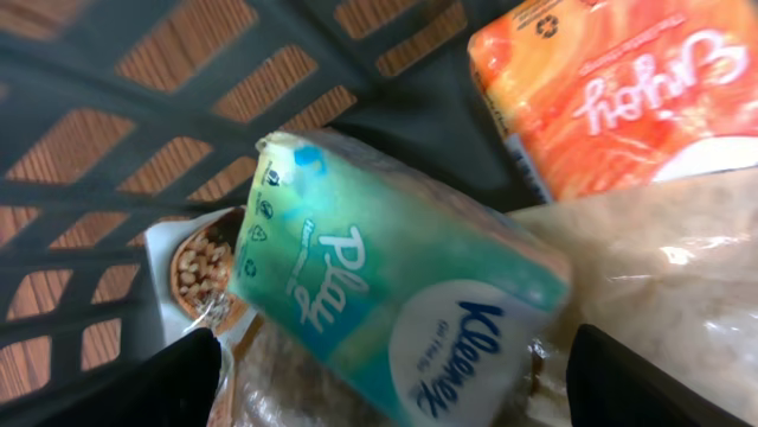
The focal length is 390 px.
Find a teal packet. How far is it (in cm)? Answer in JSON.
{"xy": [409, 284], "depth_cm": 7.4}
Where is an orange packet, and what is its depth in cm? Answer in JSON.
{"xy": [620, 77], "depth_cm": 8.4}
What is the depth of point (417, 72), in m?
0.106
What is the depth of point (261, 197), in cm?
8.8
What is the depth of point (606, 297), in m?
0.084
